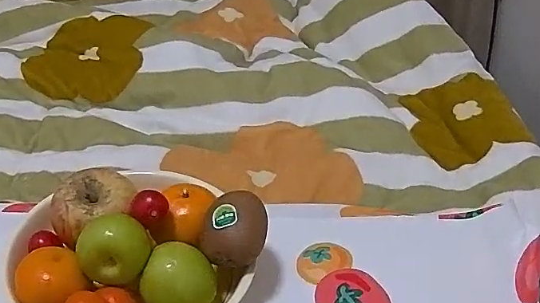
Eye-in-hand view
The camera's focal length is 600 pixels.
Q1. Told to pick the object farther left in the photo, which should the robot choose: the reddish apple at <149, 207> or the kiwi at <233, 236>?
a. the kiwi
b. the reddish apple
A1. b

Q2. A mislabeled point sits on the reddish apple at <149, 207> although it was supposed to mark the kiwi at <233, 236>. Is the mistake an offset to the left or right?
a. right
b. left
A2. b

